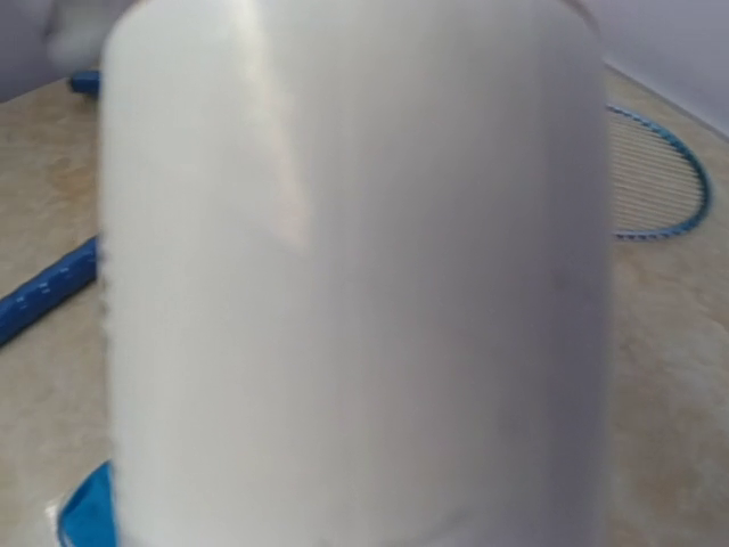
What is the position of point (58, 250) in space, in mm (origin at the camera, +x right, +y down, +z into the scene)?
(-247, -19, 446)

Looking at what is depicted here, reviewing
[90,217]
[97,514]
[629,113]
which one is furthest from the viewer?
[629,113]

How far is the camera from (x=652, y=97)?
574mm

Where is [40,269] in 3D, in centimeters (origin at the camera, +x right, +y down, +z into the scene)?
(-25.6, -0.3, 43.2)

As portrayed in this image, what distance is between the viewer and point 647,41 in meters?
0.586

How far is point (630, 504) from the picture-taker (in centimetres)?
30.0

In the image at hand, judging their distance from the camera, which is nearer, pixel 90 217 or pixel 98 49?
pixel 90 217

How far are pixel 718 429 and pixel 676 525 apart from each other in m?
0.075

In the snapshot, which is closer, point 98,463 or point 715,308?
point 98,463

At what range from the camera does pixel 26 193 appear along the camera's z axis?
49.7cm

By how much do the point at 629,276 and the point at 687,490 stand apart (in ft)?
0.547

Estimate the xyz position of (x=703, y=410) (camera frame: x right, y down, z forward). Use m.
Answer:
(0.222, 0.088, 0.336)

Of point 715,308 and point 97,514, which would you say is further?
point 715,308

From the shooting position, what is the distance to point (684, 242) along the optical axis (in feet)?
1.421

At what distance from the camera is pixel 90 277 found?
0.414m

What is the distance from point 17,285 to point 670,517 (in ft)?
1.588

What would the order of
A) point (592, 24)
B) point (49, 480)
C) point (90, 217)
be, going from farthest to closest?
point (592, 24) → point (90, 217) → point (49, 480)

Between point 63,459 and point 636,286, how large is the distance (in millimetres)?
409

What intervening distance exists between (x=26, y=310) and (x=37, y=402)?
73 mm

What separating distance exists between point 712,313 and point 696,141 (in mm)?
224

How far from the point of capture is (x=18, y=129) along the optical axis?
0.570 meters

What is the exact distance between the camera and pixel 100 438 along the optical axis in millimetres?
336

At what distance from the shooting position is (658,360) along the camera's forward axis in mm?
363
